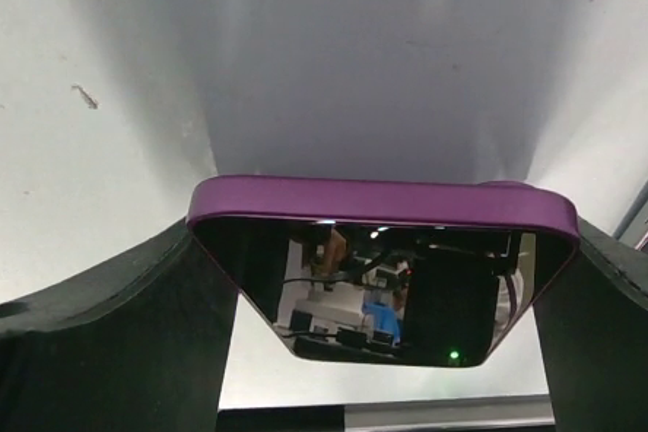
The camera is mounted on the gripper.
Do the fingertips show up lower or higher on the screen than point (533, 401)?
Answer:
higher
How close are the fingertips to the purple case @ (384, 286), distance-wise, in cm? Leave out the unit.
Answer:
2.2
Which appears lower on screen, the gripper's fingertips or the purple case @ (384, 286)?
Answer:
the purple case @ (384, 286)
